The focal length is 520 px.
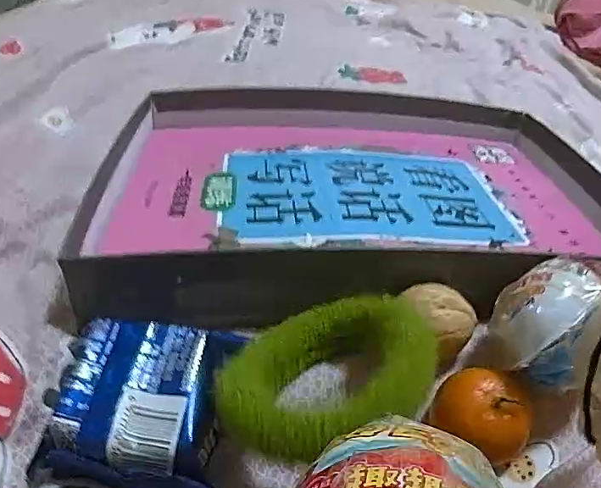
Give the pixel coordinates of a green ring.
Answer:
(328,374)

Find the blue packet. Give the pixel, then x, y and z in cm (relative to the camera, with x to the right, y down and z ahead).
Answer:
(133, 400), at (-5.4, 4.6, 15.6)

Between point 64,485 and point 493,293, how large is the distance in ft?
0.62

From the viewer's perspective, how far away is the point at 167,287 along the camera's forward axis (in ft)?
0.66

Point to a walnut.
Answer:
(442, 315)

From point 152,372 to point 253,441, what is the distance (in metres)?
0.05

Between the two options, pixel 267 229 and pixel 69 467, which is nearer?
pixel 69 467

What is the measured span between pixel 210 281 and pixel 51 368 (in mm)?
72

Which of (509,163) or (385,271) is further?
(509,163)

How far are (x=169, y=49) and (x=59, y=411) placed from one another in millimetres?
487

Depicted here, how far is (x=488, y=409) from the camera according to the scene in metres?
0.16

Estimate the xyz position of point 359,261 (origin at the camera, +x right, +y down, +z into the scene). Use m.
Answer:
(0.023, 0.007, 0.204)

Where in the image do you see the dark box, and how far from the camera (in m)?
[205, 294], 0.204 m

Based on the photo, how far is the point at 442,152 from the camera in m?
0.38

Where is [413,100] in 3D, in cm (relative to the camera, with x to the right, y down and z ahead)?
(8.4, -11.7, 40.2)

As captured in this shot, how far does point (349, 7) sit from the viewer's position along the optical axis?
2.580 feet

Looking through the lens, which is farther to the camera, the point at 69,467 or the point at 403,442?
the point at 69,467

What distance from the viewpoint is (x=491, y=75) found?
605mm

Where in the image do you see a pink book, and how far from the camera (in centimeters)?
(341,201), 29.6 centimeters

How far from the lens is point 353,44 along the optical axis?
0.63m

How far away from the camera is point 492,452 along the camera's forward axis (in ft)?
0.52

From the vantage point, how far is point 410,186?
321 millimetres
